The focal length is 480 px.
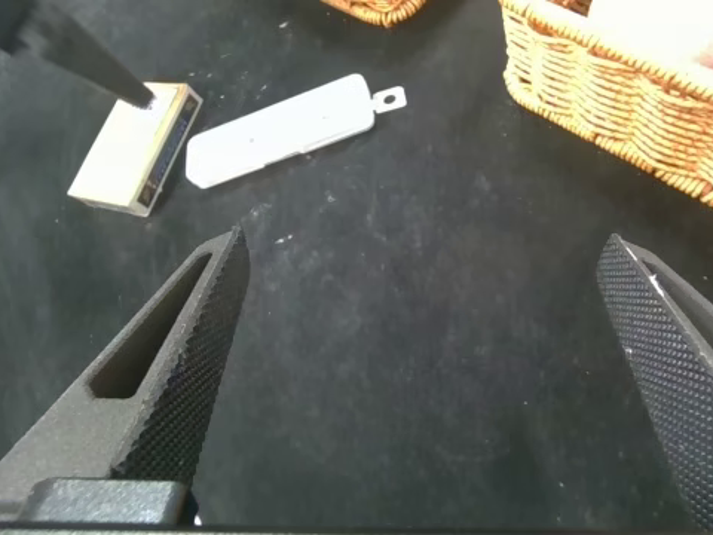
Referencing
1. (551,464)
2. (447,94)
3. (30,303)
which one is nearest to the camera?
(551,464)

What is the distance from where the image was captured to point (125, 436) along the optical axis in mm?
75

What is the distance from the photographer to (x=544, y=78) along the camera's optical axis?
22.8 cm

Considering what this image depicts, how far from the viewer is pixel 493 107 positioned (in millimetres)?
263

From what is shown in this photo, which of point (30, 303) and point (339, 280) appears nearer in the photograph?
point (339, 280)

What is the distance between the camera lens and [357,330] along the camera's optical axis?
0.243 metres

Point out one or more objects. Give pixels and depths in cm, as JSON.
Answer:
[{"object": "card box", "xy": [131, 149], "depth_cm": 34.0}, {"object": "white case", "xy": [280, 133], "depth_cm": 30.3}]

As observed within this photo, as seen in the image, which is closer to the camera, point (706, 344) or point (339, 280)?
point (706, 344)

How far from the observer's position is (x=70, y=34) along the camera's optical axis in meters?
0.280

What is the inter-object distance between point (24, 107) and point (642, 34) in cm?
48.7

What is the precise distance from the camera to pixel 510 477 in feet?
0.629

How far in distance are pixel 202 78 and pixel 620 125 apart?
294 mm

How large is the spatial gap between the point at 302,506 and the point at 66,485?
17.1cm

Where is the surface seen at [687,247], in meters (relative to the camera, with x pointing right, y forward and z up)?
(0.143, 0.198, 0.009)

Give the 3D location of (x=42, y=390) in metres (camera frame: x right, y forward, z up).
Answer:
(-0.193, 0.307, -0.076)

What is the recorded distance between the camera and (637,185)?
0.712 ft

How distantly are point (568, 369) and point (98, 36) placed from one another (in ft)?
1.572

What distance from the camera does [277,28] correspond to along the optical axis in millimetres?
360
